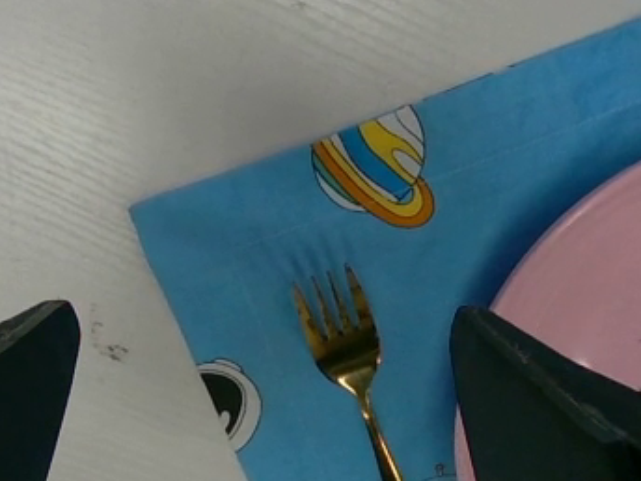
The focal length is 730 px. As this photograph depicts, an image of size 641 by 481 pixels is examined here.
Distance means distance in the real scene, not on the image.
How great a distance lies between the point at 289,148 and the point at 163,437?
0.11 metres

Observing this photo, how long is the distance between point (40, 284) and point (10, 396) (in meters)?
0.13

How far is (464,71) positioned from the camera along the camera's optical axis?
0.23 meters

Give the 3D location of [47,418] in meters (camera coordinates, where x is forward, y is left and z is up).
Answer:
(0.133, 0.051, -0.033)

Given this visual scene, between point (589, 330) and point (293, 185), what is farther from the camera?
point (589, 330)

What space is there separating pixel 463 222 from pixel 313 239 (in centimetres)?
5.0

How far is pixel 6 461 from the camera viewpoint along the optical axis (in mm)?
113

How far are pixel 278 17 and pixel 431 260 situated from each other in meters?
0.09

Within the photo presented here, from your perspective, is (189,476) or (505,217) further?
(189,476)

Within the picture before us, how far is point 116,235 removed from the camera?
235 millimetres

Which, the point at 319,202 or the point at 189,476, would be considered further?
the point at 189,476

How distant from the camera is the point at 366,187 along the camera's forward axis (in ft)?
0.78

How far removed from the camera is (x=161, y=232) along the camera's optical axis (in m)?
0.24

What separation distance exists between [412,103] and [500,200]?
0.146 feet

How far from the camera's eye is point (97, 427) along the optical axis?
0.26 metres

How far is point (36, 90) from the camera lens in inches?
8.59

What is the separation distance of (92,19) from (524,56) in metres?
0.13

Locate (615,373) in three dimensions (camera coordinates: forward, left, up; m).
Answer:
(0.265, -0.106, -0.048)

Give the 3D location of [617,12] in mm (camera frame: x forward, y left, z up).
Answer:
(230, -93, 72)

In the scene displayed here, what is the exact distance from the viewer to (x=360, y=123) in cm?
23.1

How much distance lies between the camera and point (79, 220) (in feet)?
0.76
